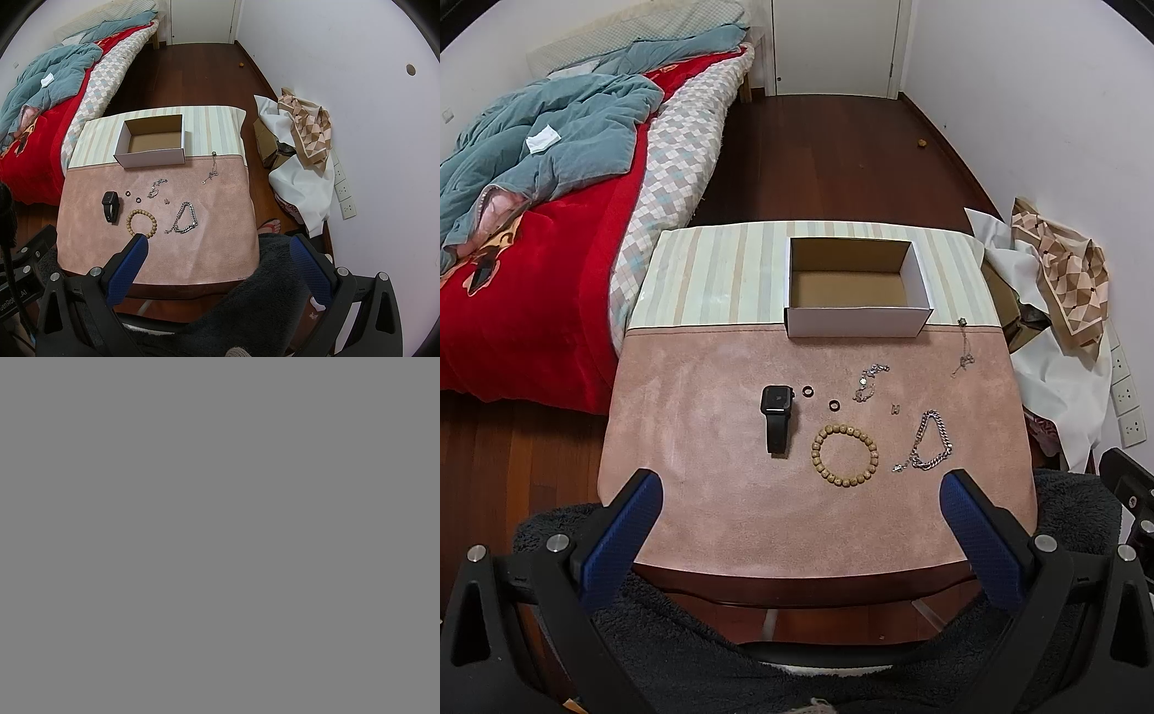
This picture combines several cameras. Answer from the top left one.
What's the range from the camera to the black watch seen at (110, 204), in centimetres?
That's 34.0 centimetres.
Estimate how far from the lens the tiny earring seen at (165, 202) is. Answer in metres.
The depth is 0.398 metres.
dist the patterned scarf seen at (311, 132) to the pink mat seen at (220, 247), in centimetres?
70.7 centimetres or so.
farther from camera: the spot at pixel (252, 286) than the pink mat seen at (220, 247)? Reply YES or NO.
NO
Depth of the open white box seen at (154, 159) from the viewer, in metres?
I'd say 0.410 metres.
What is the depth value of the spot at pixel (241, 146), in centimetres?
Estimated at 49.7 centimetres.
